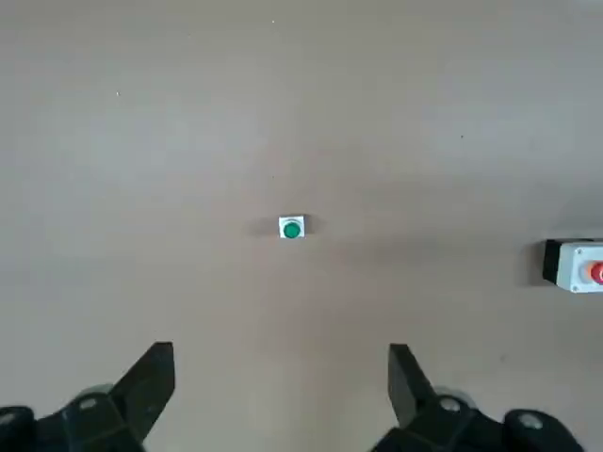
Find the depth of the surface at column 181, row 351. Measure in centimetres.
62.7
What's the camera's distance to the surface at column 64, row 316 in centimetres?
61.2
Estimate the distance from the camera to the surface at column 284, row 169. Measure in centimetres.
57.5
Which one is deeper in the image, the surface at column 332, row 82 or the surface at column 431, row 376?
surface at column 431, row 376
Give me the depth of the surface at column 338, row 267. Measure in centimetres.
60.6
